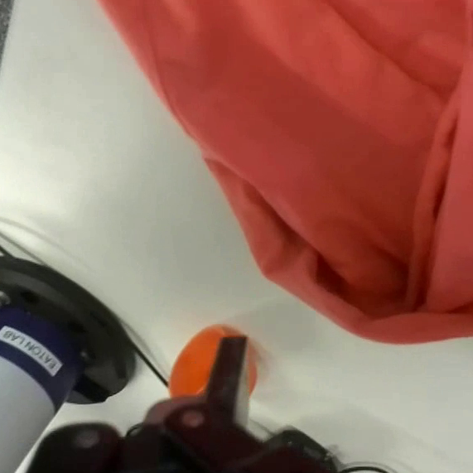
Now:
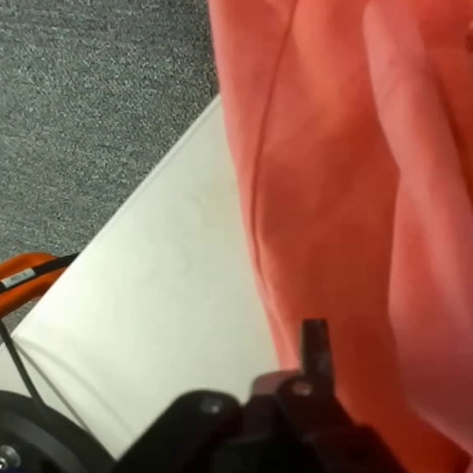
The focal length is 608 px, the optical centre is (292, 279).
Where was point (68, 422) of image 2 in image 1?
[33, 263]
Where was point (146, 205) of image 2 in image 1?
[8, 84]
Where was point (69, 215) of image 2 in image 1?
hidden
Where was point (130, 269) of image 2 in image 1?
[19, 134]
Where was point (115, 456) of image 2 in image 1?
[71, 278]
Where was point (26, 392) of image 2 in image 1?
out of view
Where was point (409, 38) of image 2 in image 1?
out of view
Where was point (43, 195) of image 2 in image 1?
hidden
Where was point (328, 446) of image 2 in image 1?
on the gripper
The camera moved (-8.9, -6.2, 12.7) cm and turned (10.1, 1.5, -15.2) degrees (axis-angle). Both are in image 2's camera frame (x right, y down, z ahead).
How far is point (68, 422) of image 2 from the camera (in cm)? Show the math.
Match in image 1: (33, 263)
Lens distortion: small
Without the rotation = (33, 263) rotated by (-10.1, -1.5, 15.2) degrees = (13, 299)
Shift in y = 299 − 422 = -123 px
Pixels from centre = 299 − 279 = 20 px
Depth = (focal length × move down − pixels from centre × move ahead) / shift = (608 × (-6.2) − 20 × 12.7) / (-123) = (-3769.6 − 254) / (-123) = -4023.6 / (-123) = 32.7 cm
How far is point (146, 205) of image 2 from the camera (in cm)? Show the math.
Match in image 1: (8, 84)
Lens distortion: small
Without the rotation = (8, 84) rotated by (-10.1, -1.5, 15.2) degrees = (48, 128)
Shift in x = 48 − 146 = -98 px
Pixels from centre = 48 − 292 = -244 px
Depth = (focal length × move right − pixels from centre × move ahead) / shift = (608 × (-8.9) − (-244) × 12.7) / (-98) = (-5411.2 − (-3098.8)) / (-98) = -2312.4 / (-98) = 23.6 cm
